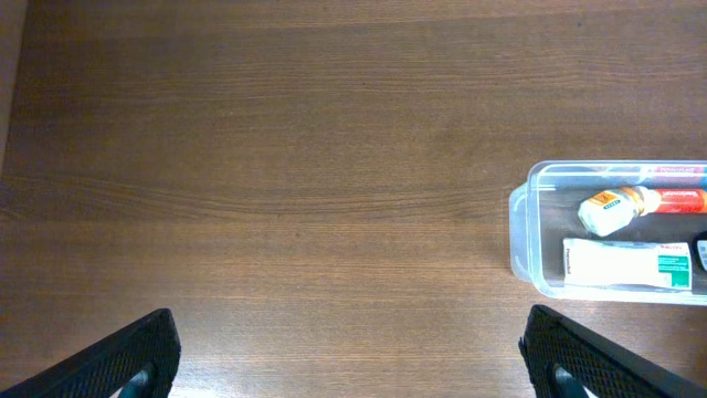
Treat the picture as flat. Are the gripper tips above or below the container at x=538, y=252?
below
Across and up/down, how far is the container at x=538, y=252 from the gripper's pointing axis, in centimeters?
18 cm right; 12 cm down
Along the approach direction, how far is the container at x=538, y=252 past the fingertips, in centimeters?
21 cm
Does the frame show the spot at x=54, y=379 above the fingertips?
no
